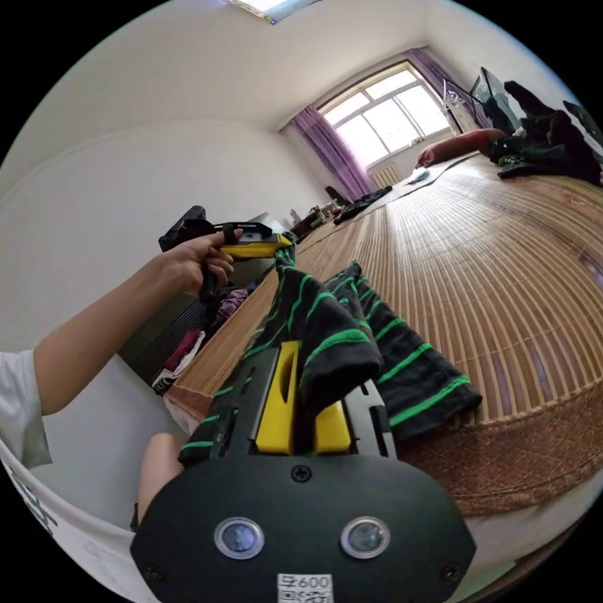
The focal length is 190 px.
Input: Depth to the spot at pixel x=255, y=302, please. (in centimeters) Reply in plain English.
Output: Seen from the camera, the spot at pixel x=255, y=302 lies at a depth of 93.3 cm.
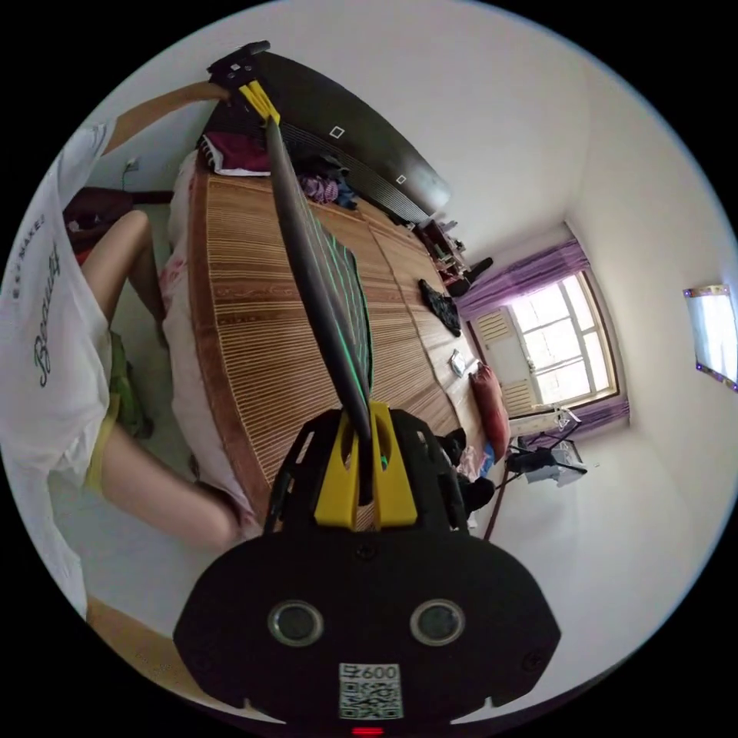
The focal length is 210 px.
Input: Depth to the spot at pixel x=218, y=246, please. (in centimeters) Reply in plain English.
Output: Seen from the camera, the spot at pixel x=218, y=246 lies at a depth of 49.5 cm.
